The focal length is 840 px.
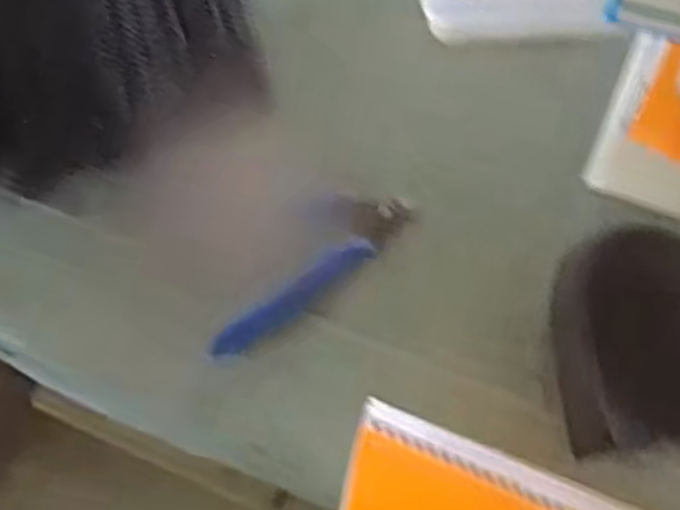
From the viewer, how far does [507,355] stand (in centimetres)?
42.3

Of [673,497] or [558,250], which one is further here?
[558,250]

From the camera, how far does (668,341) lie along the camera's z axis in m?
0.388

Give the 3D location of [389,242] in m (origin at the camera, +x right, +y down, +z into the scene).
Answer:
(0.027, -0.007, 0.448)

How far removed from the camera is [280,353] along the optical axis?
0.429 m

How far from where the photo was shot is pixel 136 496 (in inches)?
53.63

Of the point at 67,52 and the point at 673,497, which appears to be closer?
the point at 673,497

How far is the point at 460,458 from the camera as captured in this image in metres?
0.357

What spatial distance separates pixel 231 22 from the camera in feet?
1.680

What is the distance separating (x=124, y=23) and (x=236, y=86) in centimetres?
6.9

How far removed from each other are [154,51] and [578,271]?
26.5 cm

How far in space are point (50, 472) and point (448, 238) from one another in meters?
1.045

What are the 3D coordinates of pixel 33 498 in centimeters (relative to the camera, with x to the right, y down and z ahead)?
(-41.4, 33.0, 133.4)

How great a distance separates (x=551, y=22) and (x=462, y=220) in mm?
131

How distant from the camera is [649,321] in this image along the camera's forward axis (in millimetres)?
387

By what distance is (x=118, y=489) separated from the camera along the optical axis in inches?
53.45

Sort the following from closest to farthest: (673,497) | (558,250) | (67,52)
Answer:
(673,497)
(558,250)
(67,52)

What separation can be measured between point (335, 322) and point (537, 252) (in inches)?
4.36

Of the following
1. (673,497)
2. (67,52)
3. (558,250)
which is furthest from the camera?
(67,52)

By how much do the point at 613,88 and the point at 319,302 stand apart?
0.684ft

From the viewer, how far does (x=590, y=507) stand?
340 millimetres

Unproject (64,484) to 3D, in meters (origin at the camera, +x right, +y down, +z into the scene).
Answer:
(-0.376, 0.315, 1.343)
